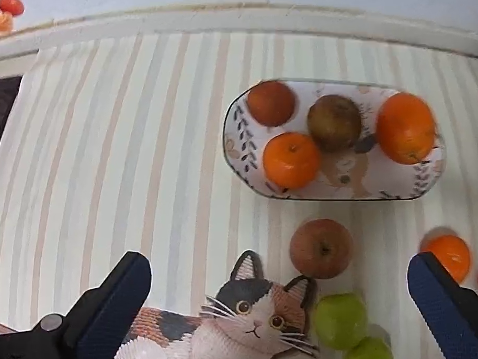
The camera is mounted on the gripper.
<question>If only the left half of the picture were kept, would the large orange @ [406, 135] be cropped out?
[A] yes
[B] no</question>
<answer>A</answer>
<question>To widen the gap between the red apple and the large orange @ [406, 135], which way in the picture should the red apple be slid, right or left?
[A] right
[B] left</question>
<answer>B</answer>
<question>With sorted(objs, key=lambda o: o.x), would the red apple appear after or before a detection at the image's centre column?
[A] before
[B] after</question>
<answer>B</answer>
